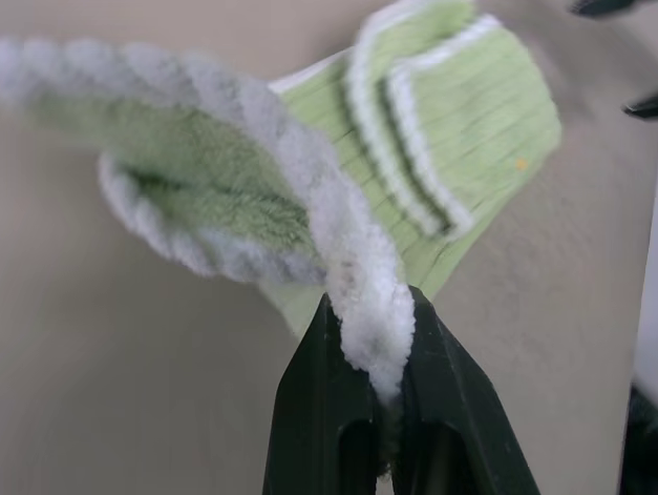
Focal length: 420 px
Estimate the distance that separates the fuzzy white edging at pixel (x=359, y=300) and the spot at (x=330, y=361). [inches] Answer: That's roughly 0.4 inches.
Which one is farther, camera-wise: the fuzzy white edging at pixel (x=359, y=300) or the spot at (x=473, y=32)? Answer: That's the spot at (x=473, y=32).
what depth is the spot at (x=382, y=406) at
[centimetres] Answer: Roughly 6.4 centimetres from the viewpoint.
